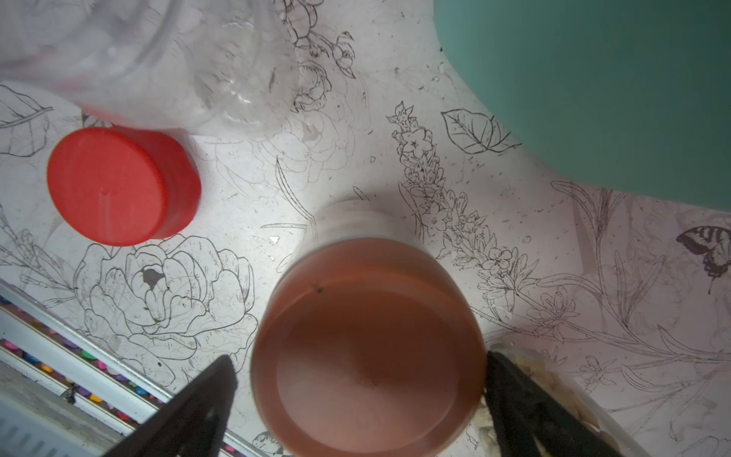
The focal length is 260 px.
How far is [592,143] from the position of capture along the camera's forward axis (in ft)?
0.41

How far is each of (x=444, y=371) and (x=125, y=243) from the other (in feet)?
0.62

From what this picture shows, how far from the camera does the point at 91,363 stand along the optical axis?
8.12 inches

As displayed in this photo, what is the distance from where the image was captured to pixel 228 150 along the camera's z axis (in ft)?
0.57

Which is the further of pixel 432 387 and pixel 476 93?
pixel 476 93

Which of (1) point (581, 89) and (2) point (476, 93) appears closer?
(1) point (581, 89)

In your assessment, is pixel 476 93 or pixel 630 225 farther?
pixel 630 225

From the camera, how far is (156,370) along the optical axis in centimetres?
21.1

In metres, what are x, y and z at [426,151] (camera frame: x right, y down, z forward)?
(0.048, -0.048, 0.181)

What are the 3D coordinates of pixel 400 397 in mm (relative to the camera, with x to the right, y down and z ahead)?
(14, 56, 89)

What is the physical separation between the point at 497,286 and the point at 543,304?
46 millimetres

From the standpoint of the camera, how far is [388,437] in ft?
0.31

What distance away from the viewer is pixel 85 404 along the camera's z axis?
0.21 meters

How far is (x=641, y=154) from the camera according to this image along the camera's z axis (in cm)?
10.7

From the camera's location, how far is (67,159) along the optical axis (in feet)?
0.47

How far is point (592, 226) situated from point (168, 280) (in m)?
0.33

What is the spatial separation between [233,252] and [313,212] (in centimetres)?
6.7
